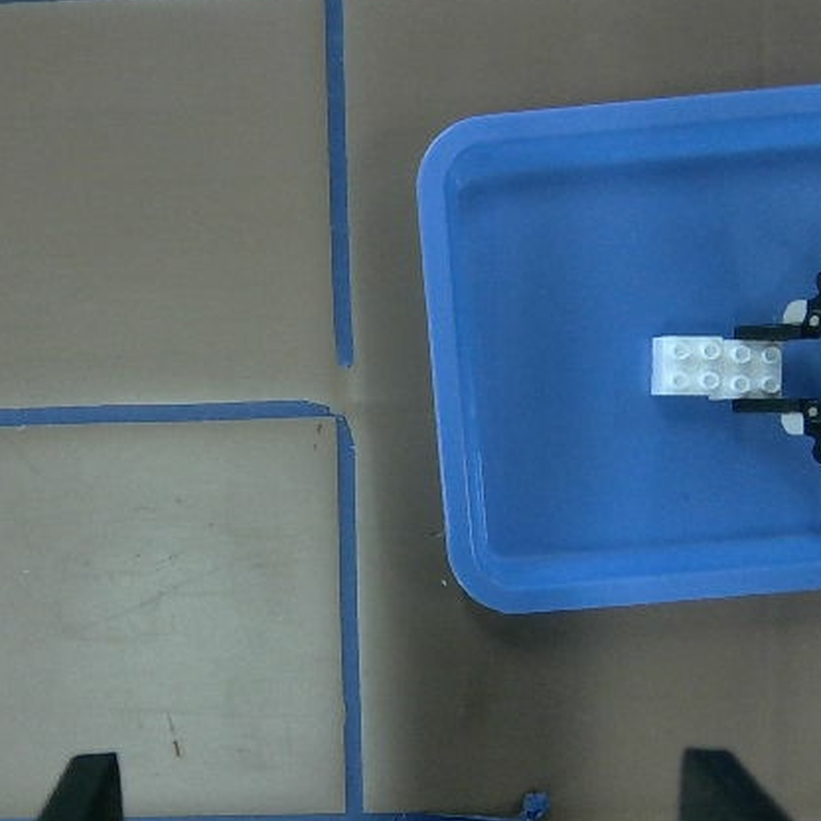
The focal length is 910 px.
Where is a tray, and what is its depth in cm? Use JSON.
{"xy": [648, 583], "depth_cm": 49.0}
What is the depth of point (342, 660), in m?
0.527
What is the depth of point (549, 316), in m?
0.515
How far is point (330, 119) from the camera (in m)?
0.516
